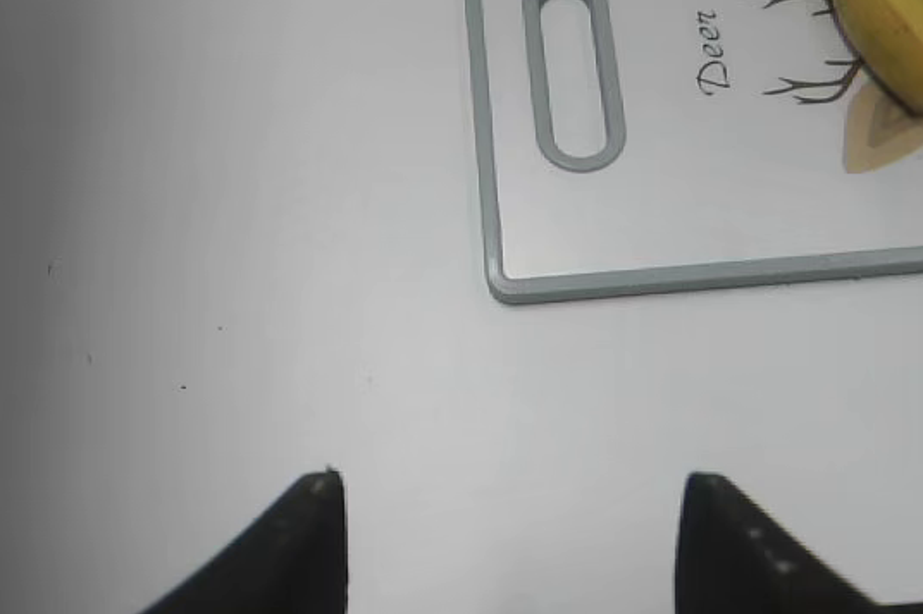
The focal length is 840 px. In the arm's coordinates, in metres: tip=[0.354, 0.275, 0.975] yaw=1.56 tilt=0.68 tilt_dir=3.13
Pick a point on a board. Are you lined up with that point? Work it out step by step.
Board: pixel (662, 217)
Going straight down, the gripper lands at: (499, 577)
Offset right in the image ≈ 0.070 m
Offset up in the image ≈ 0.152 m
Image right, in the arm's axes = (cos(yaw), sin(yaw)) = (cos(1.56), sin(1.56)) = (0.011, 1.000)
Image up, in the arm's axes = (-sin(yaw), cos(yaw)) = (-1.000, 0.011)
Move = offset right · image right + offset up · image up = 0.070 · (0.011, 1.000) + 0.152 · (-1.000, 0.011) = (-0.151, 0.072) m
New position = tip + move = (0.354, 0.275) + (-0.151, 0.072) = (0.203, 0.347) m
Distance to move = √((-0.151)² + 0.072²) = 0.167 m
Lined up (within 0.02 m)? 0.167 ≥ 0.02, so no
